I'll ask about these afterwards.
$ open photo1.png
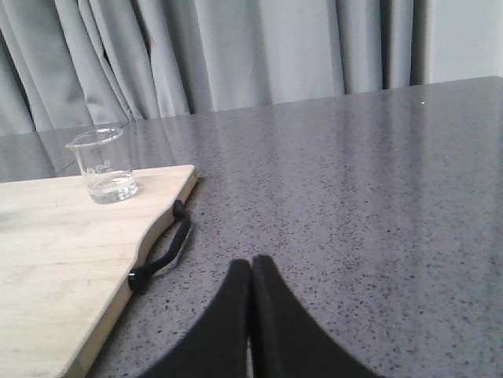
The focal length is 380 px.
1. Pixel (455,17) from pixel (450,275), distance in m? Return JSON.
{"result_m": 0.576}
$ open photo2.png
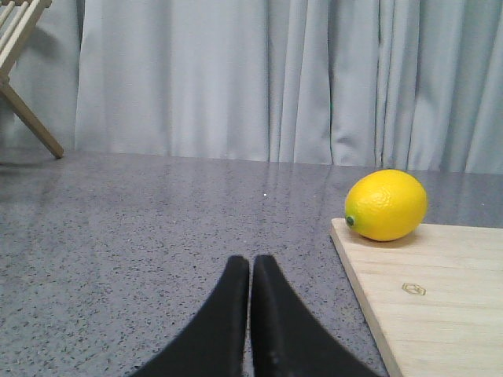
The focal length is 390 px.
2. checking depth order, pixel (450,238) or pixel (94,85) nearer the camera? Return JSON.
{"result": "pixel (450,238)"}
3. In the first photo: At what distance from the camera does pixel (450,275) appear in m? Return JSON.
{"result_m": 0.234}
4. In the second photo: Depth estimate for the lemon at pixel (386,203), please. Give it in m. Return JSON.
{"result_m": 0.350}
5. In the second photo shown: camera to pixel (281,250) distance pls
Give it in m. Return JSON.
{"result_m": 0.388}
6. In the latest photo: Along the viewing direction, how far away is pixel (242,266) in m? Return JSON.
{"result_m": 0.103}
